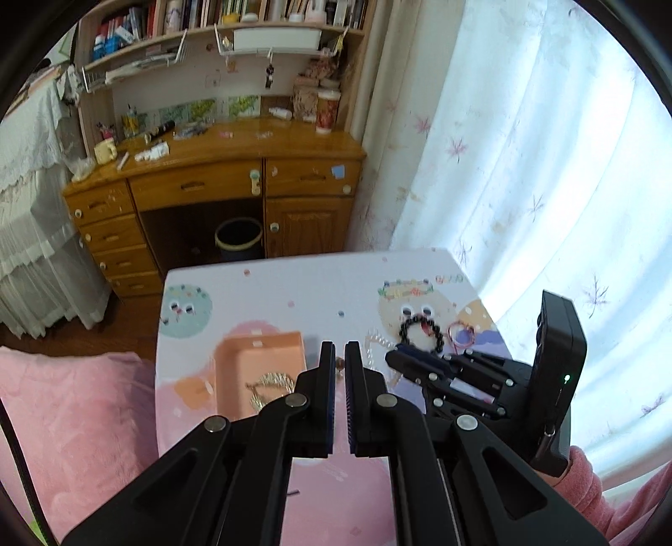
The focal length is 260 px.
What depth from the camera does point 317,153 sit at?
757mm

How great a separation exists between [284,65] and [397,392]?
1.29 meters

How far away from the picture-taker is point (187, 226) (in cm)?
118.2

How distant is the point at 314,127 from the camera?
92.4 cm

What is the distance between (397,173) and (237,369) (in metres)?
0.63

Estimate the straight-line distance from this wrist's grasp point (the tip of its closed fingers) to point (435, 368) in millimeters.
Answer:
107

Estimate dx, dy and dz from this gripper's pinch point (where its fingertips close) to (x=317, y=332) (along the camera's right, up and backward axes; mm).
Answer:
(-29, -45, -294)

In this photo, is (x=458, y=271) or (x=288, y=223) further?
(x=288, y=223)

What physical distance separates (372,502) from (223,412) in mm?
240

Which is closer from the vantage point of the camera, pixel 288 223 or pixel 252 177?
pixel 252 177

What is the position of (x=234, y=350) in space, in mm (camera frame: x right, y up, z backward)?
(-153, -101, -366)

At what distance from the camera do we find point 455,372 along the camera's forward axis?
0.19 meters

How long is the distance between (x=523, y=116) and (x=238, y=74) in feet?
3.75

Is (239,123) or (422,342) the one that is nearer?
(422,342)

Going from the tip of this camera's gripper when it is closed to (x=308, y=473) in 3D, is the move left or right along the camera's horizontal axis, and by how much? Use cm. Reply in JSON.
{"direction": "left", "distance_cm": 3.5}

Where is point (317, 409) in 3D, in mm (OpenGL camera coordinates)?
(-6, -41, -79)

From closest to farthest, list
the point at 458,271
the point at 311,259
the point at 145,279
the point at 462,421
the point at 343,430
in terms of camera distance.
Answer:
the point at 462,421, the point at 343,430, the point at 311,259, the point at 458,271, the point at 145,279

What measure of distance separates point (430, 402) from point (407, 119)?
0.68m

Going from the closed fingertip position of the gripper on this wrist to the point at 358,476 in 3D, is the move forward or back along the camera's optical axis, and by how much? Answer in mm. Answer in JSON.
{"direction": "forward", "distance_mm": 153}

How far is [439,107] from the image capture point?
16.62 inches

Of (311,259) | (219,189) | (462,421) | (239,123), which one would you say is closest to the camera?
(462,421)

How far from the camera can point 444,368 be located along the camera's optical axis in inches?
7.64

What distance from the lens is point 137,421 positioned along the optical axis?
40.2cm

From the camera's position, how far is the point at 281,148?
2.412 ft

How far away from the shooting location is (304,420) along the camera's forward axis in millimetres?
74

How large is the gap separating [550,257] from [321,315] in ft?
1.40

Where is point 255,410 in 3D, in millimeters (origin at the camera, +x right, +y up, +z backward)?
(-112, -178, -324)
